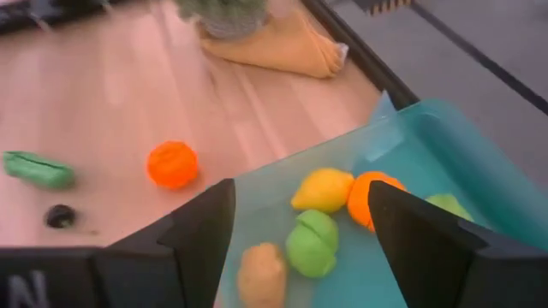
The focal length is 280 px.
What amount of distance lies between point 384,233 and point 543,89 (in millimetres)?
1892

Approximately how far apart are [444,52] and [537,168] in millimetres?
795

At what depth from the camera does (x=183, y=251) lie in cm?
6.3

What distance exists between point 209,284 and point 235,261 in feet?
0.629

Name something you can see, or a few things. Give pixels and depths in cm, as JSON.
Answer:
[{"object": "box", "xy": [479, 183], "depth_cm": 26.1}]

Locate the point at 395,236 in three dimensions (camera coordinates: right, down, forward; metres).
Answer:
(0.038, 0.027, 0.087)

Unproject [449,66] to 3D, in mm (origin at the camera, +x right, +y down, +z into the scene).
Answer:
(1005, -483, 1560)

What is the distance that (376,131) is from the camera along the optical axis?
0.271 meters

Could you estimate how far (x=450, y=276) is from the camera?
64 millimetres

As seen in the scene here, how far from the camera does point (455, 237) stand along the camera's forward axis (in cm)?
6.5

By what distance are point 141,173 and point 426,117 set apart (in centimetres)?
31.8

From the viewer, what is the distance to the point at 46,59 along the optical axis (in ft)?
1.423

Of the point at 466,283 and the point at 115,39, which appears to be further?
the point at 115,39

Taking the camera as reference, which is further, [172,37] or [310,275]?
[172,37]

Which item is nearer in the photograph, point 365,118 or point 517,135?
point 365,118

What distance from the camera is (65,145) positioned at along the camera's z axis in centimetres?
34.8

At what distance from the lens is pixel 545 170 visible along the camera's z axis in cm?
118.5

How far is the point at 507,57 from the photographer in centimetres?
153.3
